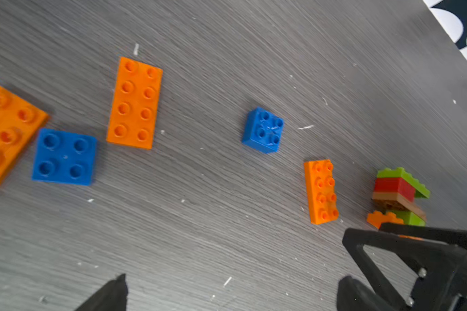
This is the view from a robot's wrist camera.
Swiping the orange brick at pixel <133, 118> toward the gripper: right or left, from the camera's view?
1. right
2. left
1
For someone behind the camera facing the same way, is the small square blue lego brick at pixel <64, 158> on their right-hand side?
1. yes
2. no
2
Towing the small square blue lego brick at pixel <64, 158> and the lime green oblong brick at pixel <387, 173> away from the lens together, is the small square blue lego brick at pixel <64, 158> the trailing one?
1. yes
2. no
1
If this photo were printed mirror-reversed across a two-page spread, which page would the orange brick at pixel <133, 118> be on, left or right?
1. left
2. right
2
If the lime green oblong brick at pixel <387, 173> got shoved away from the small square blue lego brick at pixel <64, 158>, would it move to the right from the camera's view?
1. no
2. yes
2
Suppose the image is mirrored top-to-bottom; is the lime green oblong brick at pixel <387, 173> then positioned lower in it than the orange brick at pixel <133, 118>?
1. no
2. yes
1
